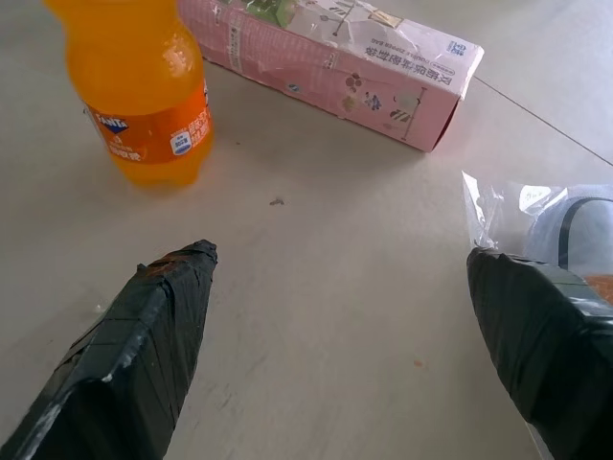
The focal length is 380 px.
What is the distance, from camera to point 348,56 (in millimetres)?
233

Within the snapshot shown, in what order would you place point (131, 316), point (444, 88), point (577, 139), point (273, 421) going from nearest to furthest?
point (131, 316) < point (273, 421) < point (444, 88) < point (577, 139)

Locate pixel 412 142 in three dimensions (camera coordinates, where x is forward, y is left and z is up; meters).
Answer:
(0.257, -0.074, 0.060)

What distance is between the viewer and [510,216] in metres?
0.235

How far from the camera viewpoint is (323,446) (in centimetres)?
16.2

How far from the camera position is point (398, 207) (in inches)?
9.16

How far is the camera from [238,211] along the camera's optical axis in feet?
0.722

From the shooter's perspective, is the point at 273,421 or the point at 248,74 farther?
the point at 248,74

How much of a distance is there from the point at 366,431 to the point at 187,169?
160 millimetres

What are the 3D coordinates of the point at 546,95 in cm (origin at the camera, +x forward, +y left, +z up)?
(30.0, -19.5, 10.8)

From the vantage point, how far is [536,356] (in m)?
0.070

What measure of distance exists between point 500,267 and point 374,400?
11.0 centimetres

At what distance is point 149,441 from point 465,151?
0.258m

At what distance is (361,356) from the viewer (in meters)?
0.181

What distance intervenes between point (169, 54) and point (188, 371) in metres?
0.136

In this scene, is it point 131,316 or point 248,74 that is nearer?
point 131,316

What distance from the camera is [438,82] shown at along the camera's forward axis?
223 millimetres

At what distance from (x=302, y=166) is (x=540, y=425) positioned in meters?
0.193

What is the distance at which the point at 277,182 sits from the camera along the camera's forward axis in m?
0.233

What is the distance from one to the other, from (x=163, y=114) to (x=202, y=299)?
0.391 ft

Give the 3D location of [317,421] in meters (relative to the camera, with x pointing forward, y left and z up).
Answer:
(0.167, -0.007, -0.084)

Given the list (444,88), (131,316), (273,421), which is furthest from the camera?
(444,88)

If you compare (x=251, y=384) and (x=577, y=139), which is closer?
(x=251, y=384)
